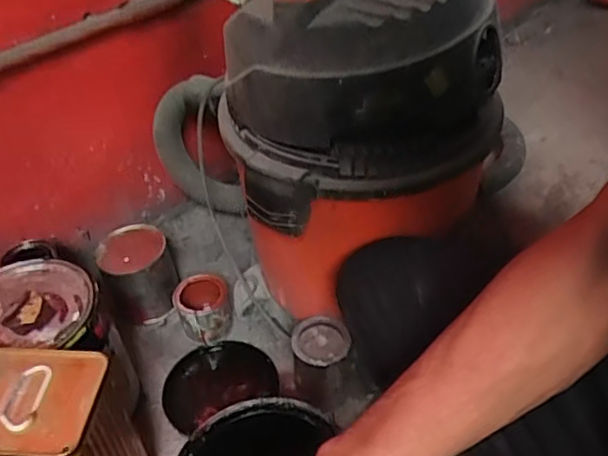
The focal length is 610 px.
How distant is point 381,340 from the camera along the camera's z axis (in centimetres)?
56.4

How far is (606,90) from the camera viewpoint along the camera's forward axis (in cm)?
110.3

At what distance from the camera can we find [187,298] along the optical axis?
0.87 meters

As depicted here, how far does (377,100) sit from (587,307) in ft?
0.85

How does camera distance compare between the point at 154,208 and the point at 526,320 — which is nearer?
the point at 526,320

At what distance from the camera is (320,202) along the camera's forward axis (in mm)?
605

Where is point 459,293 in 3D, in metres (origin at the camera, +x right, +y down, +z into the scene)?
(0.138, 0.058, 0.545)

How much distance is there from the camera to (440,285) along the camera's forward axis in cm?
53.8

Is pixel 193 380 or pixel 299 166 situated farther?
pixel 193 380

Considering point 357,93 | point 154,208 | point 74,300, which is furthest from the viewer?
point 154,208

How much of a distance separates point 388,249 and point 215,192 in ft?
1.28

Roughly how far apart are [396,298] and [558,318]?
182 millimetres

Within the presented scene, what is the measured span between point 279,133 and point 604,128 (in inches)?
28.77

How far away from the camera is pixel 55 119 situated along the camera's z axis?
0.81 metres

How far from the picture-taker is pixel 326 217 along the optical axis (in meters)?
0.62

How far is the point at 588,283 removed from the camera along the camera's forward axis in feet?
1.19

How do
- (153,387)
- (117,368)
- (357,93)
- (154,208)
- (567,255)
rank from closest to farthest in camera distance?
(567,255)
(357,93)
(117,368)
(153,387)
(154,208)

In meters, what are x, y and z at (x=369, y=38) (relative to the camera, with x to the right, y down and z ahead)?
(0.054, -0.156, 0.504)

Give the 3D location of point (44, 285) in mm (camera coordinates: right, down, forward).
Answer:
(-288, 64, 687)

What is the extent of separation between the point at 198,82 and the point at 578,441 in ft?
1.98

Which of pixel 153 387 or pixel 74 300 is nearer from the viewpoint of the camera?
pixel 74 300

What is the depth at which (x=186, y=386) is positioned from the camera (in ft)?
2.69
